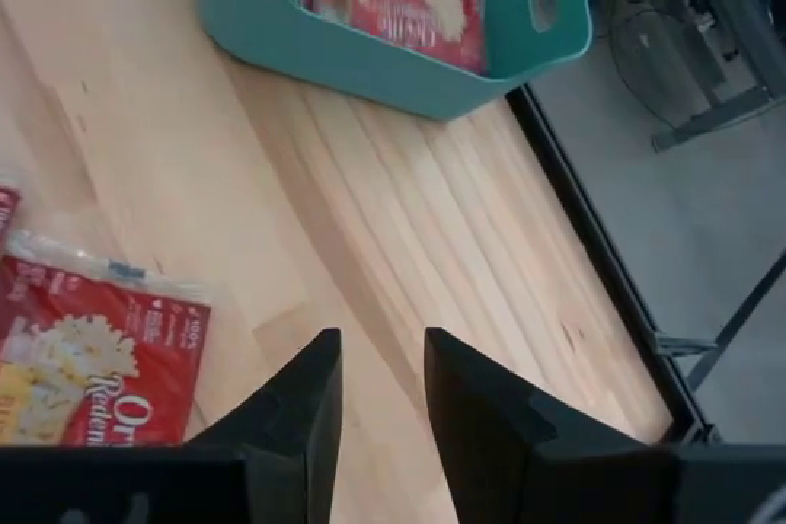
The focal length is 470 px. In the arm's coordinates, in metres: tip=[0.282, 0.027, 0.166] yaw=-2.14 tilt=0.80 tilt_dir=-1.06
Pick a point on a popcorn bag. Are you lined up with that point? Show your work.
Popcorn bag: pixel (76, 376)
Where the gripper would land if lowered vertically: (217, 389)
Gap right in the picture: about -0.072 m
Gap up in the picture: about 0.003 m
Picture right, in the arm's axes = (cos(yaw), sin(yaw)) = (cos(-2.14), sin(-2.14)) = (-0.539, -0.842)
Picture up, in the arm's axes = (-sin(yaw), cos(yaw)) = (0.842, -0.539)
Move = gap right * picture right + gap up * picture up = -0.072 * (-0.539, -0.842) + 0.003 * (0.842, -0.539) = (0.041, 0.059) m
Goal = tip + move = (0.282, 0.027) + (0.041, 0.059) = (0.323, 0.086) m
Distance to move = sqrt(0.041^2 + 0.059^2) = 0.072 m
Lined up (within 0.02 m)? 0.072 >= 0.02, so no
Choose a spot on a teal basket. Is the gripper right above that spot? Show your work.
Teal basket: pixel (267, 31)
Where the gripper would land if lowered vertically: (217, 389)
Gap right in the picture: about 0.002 m
Gap up in the picture: about 0.220 m
Picture right, in the arm's axes = (cos(yaw), sin(yaw)) = (cos(-2.14), sin(-2.14)) = (-0.539, -0.842)
Picture up, in the arm's axes = (-sin(yaw), cos(yaw)) = (0.842, -0.539)
Move = gap right * picture right + gap up * picture up = 0.002 * (-0.539, -0.842) + 0.220 * (0.842, -0.539) = (0.184, -0.120) m
Goal = tip + move = (0.282, 0.027) + (0.184, -0.120) = (0.466, -0.093) m
Distance to move = sqrt(0.184^2 + (-0.120)^2) = 0.220 m
Lined up (within 0.02 m)? 0.220 >= 0.02, so no
